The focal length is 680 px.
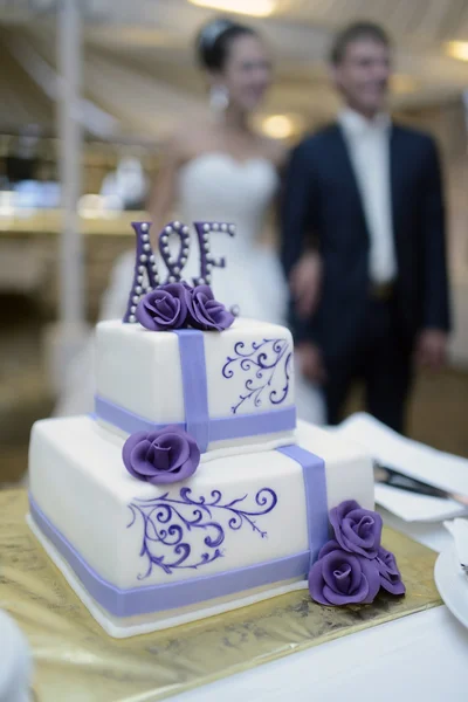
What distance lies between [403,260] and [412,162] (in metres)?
0.31

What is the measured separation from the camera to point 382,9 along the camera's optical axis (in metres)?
4.49

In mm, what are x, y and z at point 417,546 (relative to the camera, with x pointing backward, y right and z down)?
(-1030, 279, 299)

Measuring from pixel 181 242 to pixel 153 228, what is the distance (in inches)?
57.5

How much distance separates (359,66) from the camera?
2.11 metres

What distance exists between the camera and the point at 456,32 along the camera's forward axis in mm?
4723

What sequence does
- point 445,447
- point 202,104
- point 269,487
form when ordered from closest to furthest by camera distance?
point 269,487 < point 445,447 < point 202,104

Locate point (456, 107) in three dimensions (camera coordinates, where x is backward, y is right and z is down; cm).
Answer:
(-729, 240, -263)

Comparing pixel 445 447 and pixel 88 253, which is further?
pixel 88 253

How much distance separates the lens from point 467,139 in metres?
7.24

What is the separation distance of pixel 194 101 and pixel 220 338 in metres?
7.28

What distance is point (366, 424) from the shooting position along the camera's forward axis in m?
1.53

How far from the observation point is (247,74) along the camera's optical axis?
2.27 m

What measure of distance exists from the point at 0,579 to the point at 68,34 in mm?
4169

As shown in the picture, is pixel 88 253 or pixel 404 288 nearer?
pixel 404 288

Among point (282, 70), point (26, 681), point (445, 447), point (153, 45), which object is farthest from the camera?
point (282, 70)

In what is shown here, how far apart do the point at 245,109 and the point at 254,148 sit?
0.19m

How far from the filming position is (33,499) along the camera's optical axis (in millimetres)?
1077

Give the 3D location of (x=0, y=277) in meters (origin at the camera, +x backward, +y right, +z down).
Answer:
(-7.09, -2.45, -0.77)

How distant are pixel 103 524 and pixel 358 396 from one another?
472 cm

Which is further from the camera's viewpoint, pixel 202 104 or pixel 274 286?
pixel 202 104

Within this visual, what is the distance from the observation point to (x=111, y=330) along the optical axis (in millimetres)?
985

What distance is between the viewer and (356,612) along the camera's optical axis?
83cm
